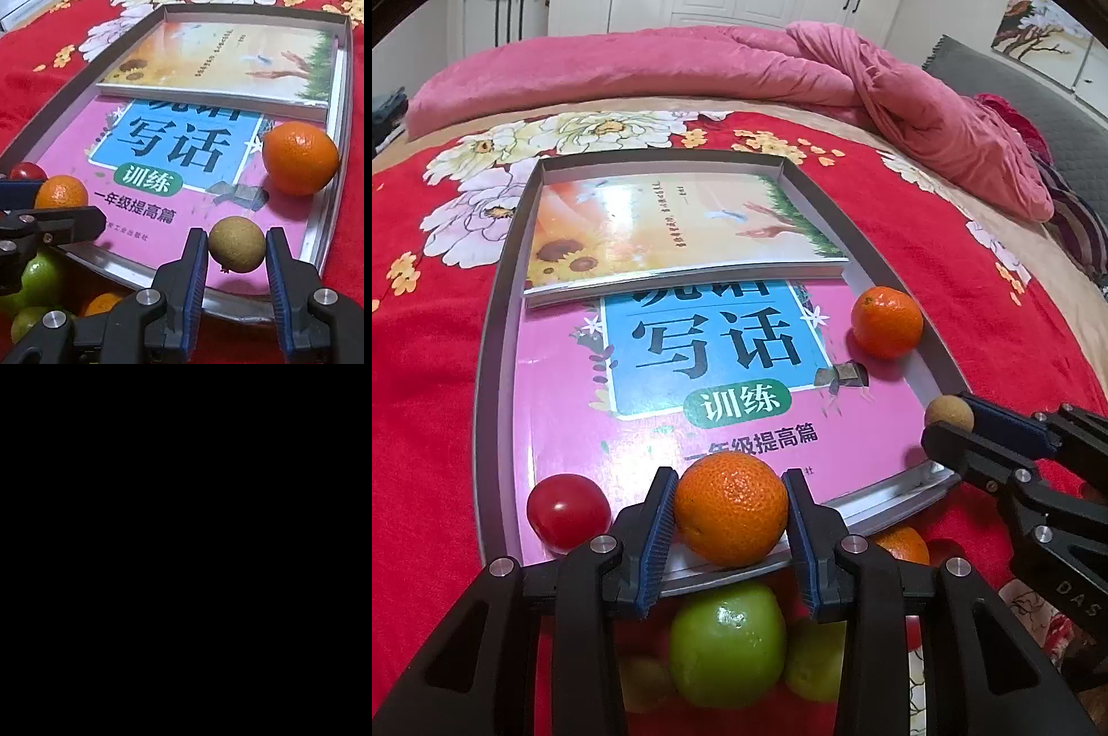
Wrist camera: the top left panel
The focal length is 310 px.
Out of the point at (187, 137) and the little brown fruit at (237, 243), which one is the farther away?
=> I think the point at (187, 137).
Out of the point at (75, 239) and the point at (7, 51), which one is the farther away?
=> I think the point at (7, 51).
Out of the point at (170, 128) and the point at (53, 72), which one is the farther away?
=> I think the point at (53, 72).
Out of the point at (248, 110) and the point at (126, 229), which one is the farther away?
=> I think the point at (248, 110).
